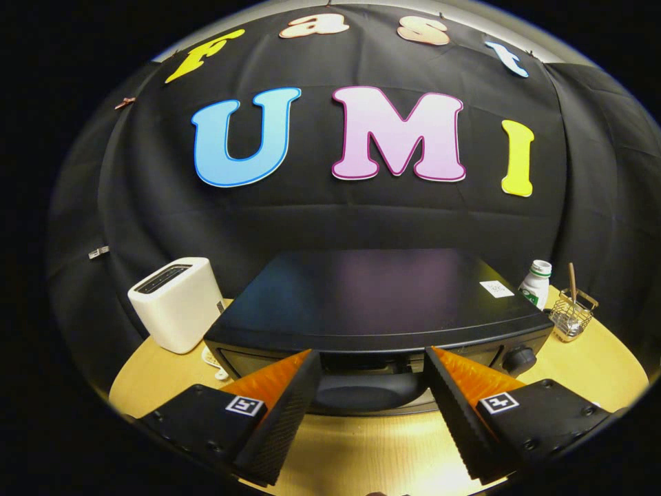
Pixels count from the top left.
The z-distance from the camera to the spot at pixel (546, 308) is 0.362 m.
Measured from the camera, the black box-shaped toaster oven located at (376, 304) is 0.198 m away.
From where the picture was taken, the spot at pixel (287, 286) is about 0.246 m away.
